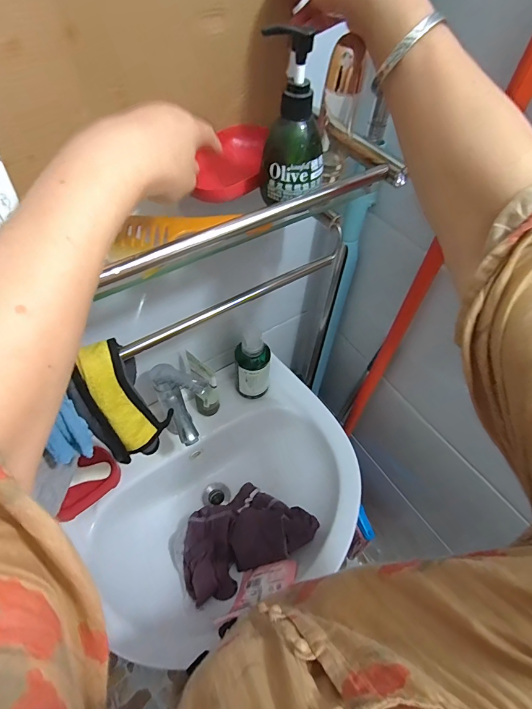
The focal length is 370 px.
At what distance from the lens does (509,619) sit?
0.620ft

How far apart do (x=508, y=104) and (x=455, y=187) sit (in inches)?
2.31

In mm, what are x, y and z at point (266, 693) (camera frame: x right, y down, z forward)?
(0, 206, 222)

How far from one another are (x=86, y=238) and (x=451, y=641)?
311 mm

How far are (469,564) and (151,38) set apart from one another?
1.591ft

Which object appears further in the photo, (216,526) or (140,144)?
(216,526)

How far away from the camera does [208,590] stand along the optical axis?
628 mm

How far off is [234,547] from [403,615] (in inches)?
20.95

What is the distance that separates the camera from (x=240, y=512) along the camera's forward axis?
0.757m

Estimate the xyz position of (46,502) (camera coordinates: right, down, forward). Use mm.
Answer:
(-272, 183, 454)

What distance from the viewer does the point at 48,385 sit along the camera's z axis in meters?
0.199

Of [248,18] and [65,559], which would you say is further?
[248,18]

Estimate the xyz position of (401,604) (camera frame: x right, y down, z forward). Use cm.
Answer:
(9.3, 17.3, 25.3)

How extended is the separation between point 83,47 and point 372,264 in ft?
1.678

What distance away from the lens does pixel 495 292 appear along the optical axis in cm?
23.9

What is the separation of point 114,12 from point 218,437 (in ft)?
2.288

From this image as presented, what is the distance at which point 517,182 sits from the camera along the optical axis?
233mm

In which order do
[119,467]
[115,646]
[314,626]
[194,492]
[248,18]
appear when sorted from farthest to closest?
[194,492] → [119,467] → [115,646] → [248,18] → [314,626]

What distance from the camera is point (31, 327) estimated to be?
0.184 meters

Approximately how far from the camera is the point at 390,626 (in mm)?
250

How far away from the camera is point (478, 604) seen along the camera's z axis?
0.673 ft

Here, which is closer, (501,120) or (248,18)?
(501,120)

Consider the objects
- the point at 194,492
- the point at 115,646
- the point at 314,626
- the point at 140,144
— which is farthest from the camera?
the point at 194,492
